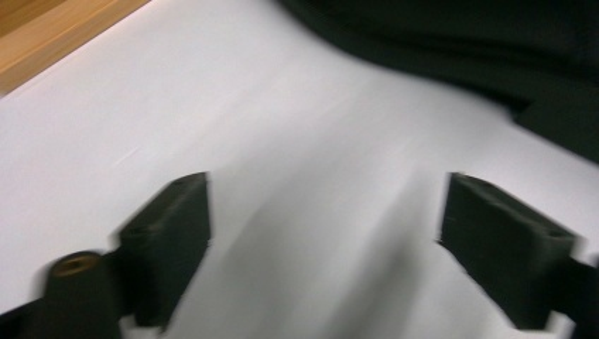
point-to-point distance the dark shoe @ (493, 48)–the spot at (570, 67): 2.7 cm
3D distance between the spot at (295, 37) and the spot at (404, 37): 5.6 cm
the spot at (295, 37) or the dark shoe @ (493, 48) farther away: the spot at (295, 37)
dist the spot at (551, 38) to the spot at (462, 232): 8.7 cm
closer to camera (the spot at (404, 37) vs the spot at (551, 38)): the spot at (551, 38)
